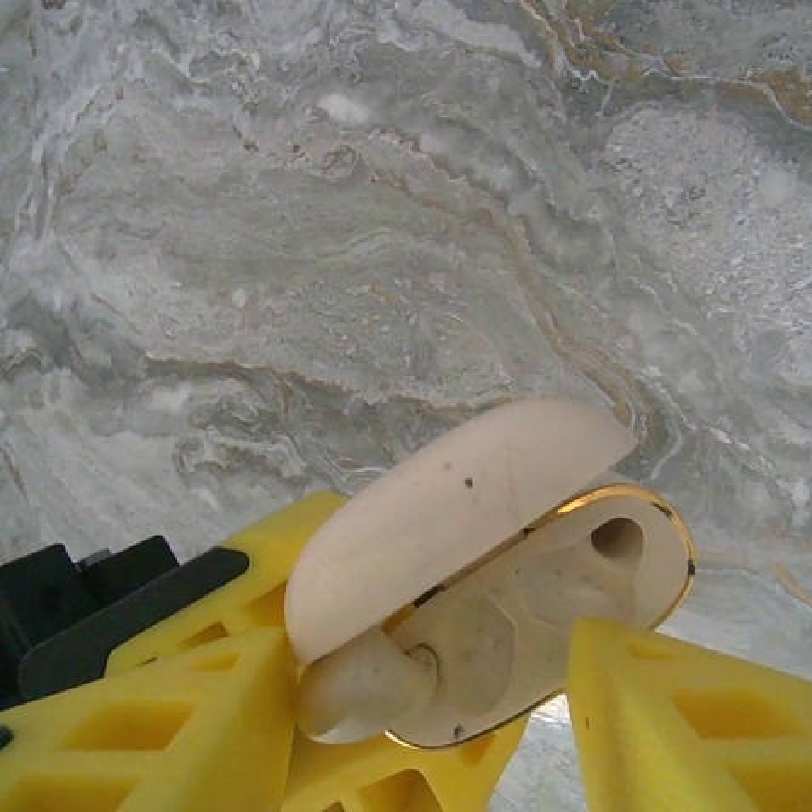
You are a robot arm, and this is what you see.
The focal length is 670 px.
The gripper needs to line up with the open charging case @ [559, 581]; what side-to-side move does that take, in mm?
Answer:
19 mm to the right.
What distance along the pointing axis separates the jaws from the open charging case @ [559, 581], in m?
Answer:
About 0.010 m.
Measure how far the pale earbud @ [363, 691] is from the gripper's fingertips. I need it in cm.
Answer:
About 1.1 cm.
